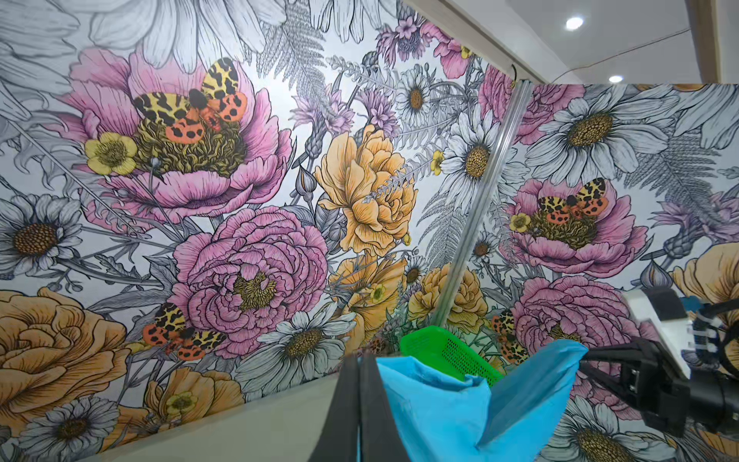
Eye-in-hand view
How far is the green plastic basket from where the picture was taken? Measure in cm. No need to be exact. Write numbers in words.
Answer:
ninety-nine centimetres
